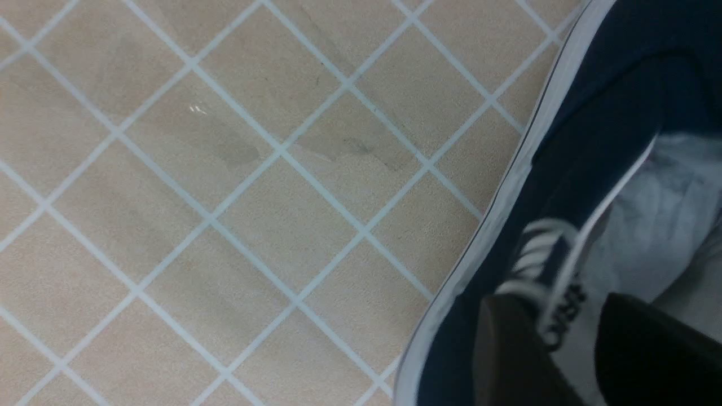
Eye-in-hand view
Q: Find the distance between the point at column 14, row 313 and the camera.
A. 19.6 cm
B. 32.9 cm
A: A
Q: Distance of the point at column 344, row 254 from the lens?
A. 39.1 cm
B. 21.2 cm
A: B
Q: What's the straight distance from the point at column 118, row 384 over to the point at column 89, row 117?
A. 22.4 cm
B. 10.6 cm
C. 47.5 cm
D. 100.6 cm
A: B
Q: Say how far the point at column 344, row 254 is from the point at column 14, row 313.
A. 7.1 cm
B. 12.8 cm
C. 41.7 cm
D. 23.2 cm
A: B
